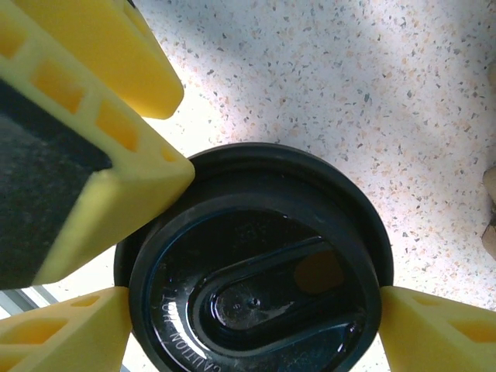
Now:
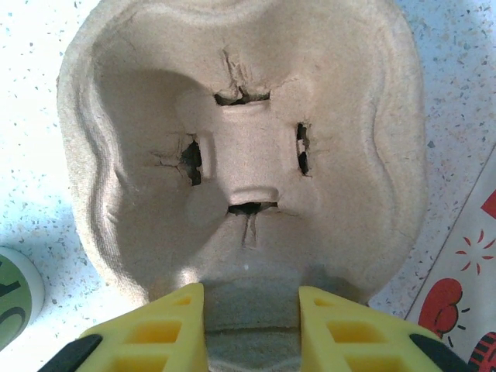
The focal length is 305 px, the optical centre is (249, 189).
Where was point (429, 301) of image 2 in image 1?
out of view
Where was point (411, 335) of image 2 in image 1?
on the gripper
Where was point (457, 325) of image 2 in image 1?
out of view
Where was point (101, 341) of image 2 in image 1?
on the gripper
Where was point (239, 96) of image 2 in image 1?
out of view
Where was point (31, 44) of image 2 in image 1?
out of view
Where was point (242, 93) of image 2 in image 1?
out of view
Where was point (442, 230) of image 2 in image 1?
out of view
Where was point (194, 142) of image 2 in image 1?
out of view
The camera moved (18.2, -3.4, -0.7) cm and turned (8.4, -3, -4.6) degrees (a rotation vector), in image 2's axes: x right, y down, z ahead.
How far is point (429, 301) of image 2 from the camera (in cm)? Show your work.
In image 1: out of view, so can't triangulate
Estimated depth ≈ 17.5 cm
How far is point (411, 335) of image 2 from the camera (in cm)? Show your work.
In image 1: it moves with the camera, so can't triangulate
Estimated depth ≈ 6.2 cm
